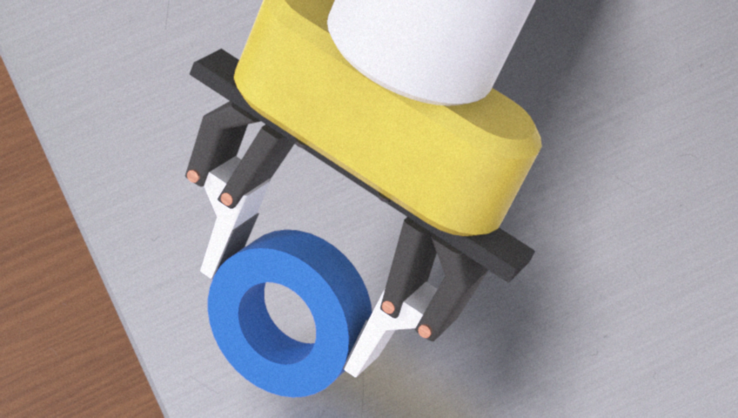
Distance of the spot at (185, 294) from the lens, in cm? 77.1
If you measured straight from the spot at (246, 338) to the spot at (244, 221) with a ruler, what would you get, in cm? 4.3
Given the spot at (244, 221) and the spot at (171, 37), return the one farther from the camera. spot at (171, 37)
When you look at this picture and think about how far things are from the camera, which would you say is nearer, the spot at (585, 184) or the spot at (382, 147)? spot at (382, 147)
Is the spot at (502, 29) further back in the scene than the spot at (246, 338)? no
